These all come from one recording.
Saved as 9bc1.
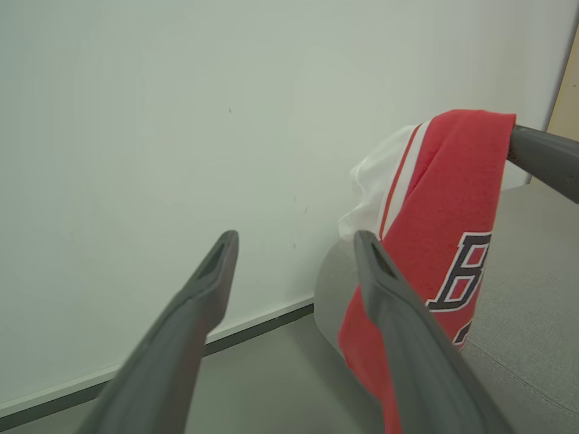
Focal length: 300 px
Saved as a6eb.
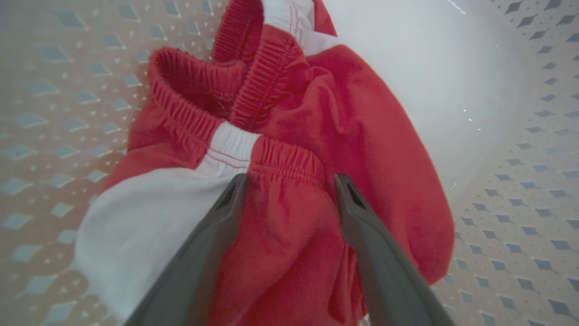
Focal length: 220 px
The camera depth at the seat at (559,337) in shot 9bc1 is 38 cm.
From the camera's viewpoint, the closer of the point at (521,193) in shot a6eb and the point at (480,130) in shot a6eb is the point at (521,193) in shot a6eb.
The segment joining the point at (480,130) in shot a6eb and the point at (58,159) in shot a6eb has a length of 25 cm.
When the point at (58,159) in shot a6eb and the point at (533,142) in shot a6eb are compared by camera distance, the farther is the point at (533,142) in shot a6eb.
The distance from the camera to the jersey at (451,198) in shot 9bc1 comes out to 20 cm.
